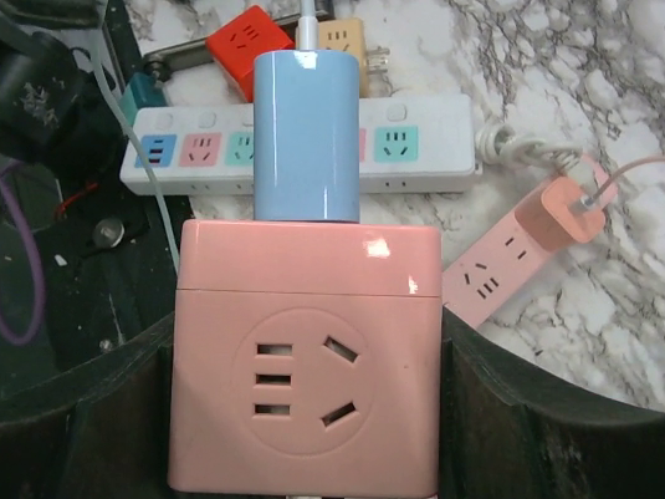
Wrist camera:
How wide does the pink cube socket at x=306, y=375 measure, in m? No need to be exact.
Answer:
0.06 meters.
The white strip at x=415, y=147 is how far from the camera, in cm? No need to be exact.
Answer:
39 centimeters.
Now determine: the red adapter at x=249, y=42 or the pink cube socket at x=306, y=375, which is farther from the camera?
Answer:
The red adapter.
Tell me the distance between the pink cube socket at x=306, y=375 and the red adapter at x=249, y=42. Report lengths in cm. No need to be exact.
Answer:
38 centimeters.
